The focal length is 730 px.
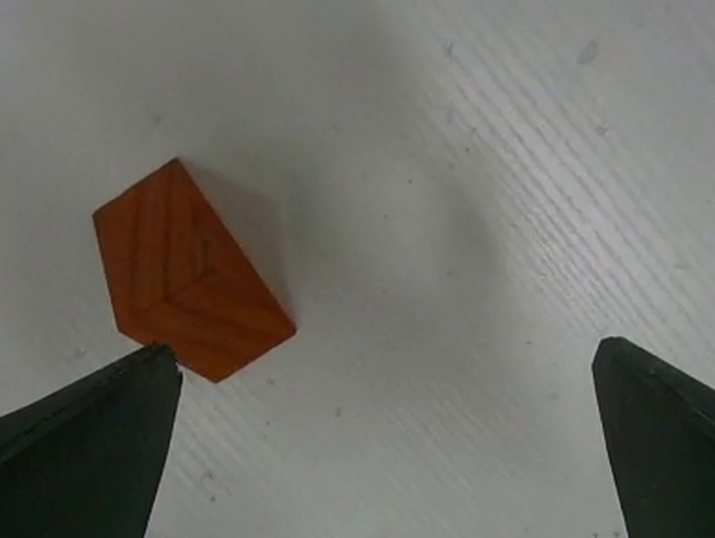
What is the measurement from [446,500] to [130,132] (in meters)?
0.14

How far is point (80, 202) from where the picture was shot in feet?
0.67

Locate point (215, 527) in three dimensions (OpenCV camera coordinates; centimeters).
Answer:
(-4.3, 7.8, 22.4)

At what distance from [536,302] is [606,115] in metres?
0.06

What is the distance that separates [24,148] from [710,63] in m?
0.19

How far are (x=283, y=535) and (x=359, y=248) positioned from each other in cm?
9.2

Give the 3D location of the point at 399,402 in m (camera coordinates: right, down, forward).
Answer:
(0.013, 0.039, 0.213)

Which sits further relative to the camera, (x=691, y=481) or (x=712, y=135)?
(x=712, y=135)

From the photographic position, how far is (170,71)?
0.640 feet

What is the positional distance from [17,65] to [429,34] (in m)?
0.11

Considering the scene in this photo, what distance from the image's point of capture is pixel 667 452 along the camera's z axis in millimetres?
105

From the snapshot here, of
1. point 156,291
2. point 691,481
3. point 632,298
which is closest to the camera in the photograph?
point 691,481

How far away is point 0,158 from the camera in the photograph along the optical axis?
202 mm

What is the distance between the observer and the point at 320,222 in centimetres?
20.2

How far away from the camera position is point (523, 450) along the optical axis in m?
0.21

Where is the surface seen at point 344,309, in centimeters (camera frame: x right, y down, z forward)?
(-0.3, 1.1, 20.8)

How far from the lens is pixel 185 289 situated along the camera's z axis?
0.590 feet

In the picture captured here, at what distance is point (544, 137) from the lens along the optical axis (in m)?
0.20

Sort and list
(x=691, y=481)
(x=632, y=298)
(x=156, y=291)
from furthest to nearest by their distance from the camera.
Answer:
1. (x=632, y=298)
2. (x=156, y=291)
3. (x=691, y=481)

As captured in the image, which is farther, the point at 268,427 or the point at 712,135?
the point at 268,427

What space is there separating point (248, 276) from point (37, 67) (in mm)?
78

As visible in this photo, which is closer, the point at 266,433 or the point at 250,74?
the point at 250,74

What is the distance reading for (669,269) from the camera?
201 mm
